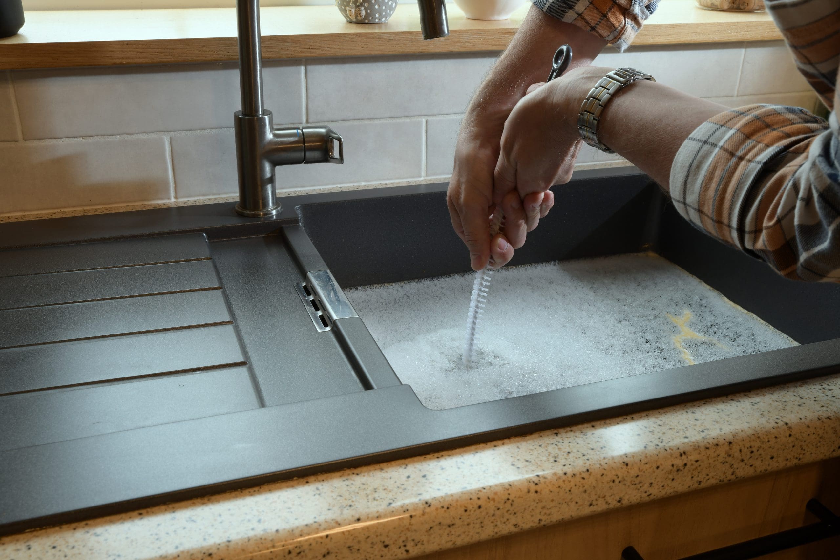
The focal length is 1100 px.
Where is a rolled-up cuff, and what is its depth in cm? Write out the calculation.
Position in the image: (738, 168)
Opposite edges: (690, 220), (794, 108)
Span in pixels = sqrt((794 - 690)^2 + (220 - 108)^2) = 153 px
Real span ≈ 11.0 cm
Depth = focal length * real span / span in pixels = 1100 * 11.0 / 153 = 79.1 cm
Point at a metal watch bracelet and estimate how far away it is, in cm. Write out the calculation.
Position in the image: (601, 102)
Opposite edges: (581, 137), (627, 68)
Span in pixels = sqrt((627 - 581)^2 + (137 - 68)^2) = 83 px
Real span ≈ 6.6 cm
Depth = focal length * real span / span in pixels = 1100 * 6.6 / 83 = 87.5 cm
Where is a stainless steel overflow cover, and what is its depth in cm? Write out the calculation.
Position in the image: (324, 299)
Opposite edges: (306, 274), (338, 319)
Span in pixels = sqrt((338 - 306)^2 + (319 - 274)^2) = 55 px
Real span ≈ 5.1 cm
Depth = focal length * real span / span in pixels = 1100 * 5.1 / 55 = 102.0 cm
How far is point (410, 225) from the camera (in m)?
1.285
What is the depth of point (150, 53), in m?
1.144
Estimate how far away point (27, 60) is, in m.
1.103
